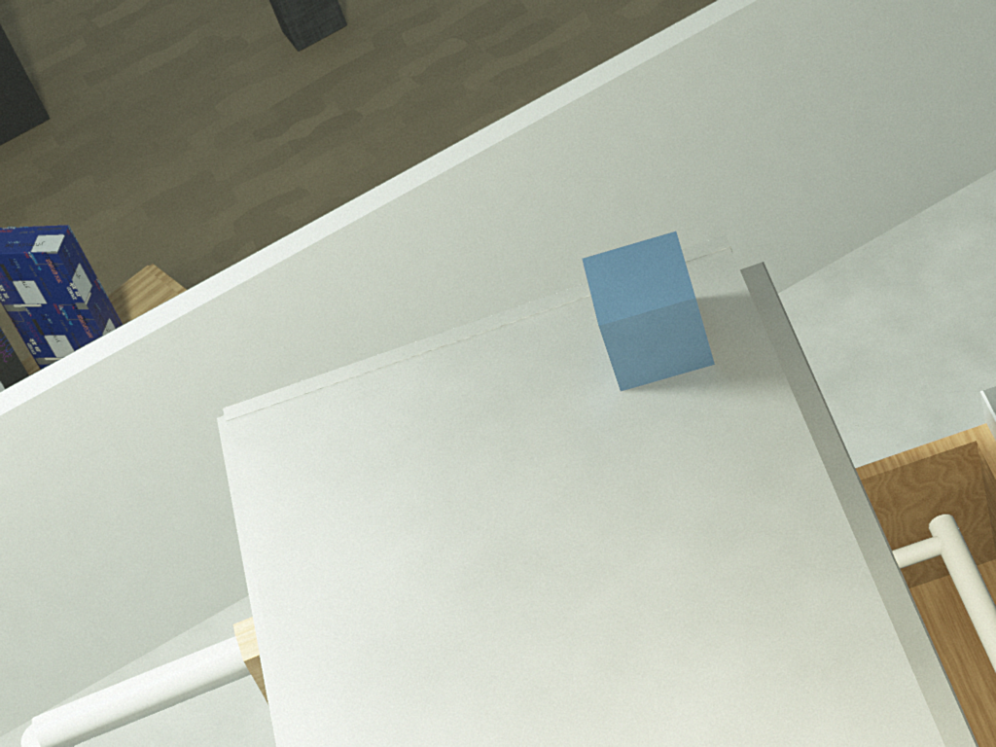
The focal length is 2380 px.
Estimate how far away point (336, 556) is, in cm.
95.7
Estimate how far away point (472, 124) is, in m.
3.540
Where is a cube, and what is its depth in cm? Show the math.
Pixel: (647, 311)
Opposite edges: (628, 245), (666, 377)
Size in pixels = √((666 - 628)² + (377 - 245)²) = 137 px
True size ≈ 5.6 cm
Depth = focal length · true size / size in pixels = 2380 · 5.6 / 137 = 97.3 cm
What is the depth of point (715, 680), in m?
0.870
